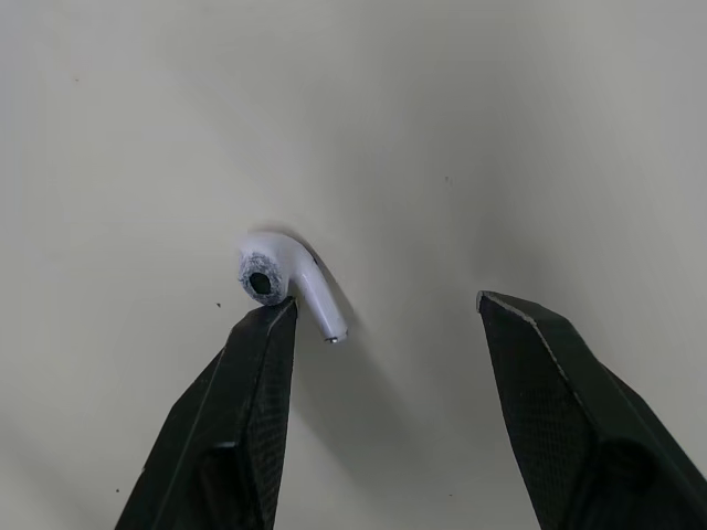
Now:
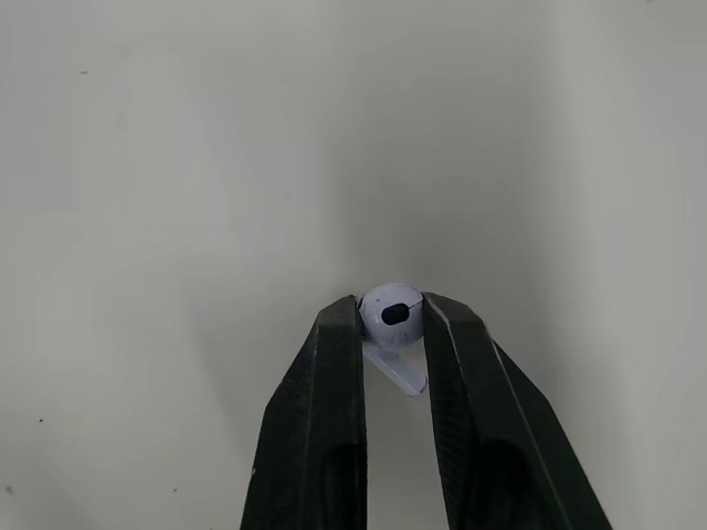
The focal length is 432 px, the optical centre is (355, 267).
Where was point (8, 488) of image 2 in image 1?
out of view
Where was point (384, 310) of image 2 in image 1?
[251, 282]
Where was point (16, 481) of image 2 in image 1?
out of view
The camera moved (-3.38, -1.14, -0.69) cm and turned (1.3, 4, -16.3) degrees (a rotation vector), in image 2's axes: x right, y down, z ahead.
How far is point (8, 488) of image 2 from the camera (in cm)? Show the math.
In image 1: out of view, so can't triangulate
Depth ≈ 10.9 cm
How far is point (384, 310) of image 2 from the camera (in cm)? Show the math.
In image 1: (251, 282)
Lens distortion: small
Without the rotation = (251, 282) rotated by (-1.3, -4, 16.3) degrees = (217, 257)
Shift in x = 217 - 384 = -167 px
Pixels from centre = 217 - 355 = -138 px
Depth = (focal length · move right - pixels from centre · move ahead) / shift = (432 · (-3.38) - (-138) · (-0.69)) / (-167) = (-1460.16 - 95.22) / (-167) = -1555.38 / (-167) = 9.3 cm
